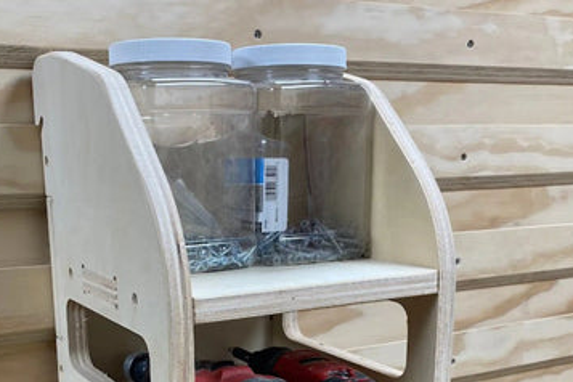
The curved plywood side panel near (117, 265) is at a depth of 33 inches.
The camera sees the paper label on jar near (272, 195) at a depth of 36 inches.
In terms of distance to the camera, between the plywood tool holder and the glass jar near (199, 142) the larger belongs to the glass jar.
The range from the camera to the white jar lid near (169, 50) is 34 inches.
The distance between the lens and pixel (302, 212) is 40 inches.
